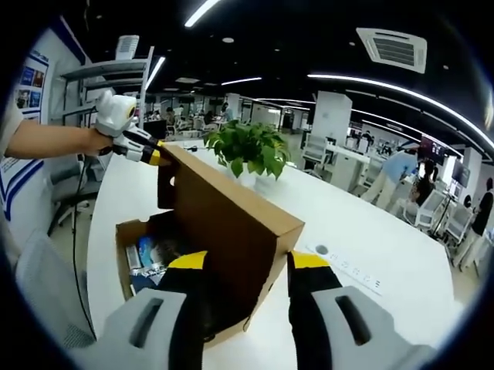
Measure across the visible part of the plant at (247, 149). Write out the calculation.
Physical span ≈ 36.4 cm
Endpoints: (206, 147), (288, 151)
Apparent span = √((288 − 206)² + (151 − 147)²) = 82 px
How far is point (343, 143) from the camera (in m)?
4.72
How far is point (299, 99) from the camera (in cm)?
527.7
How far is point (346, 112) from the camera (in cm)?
448.7
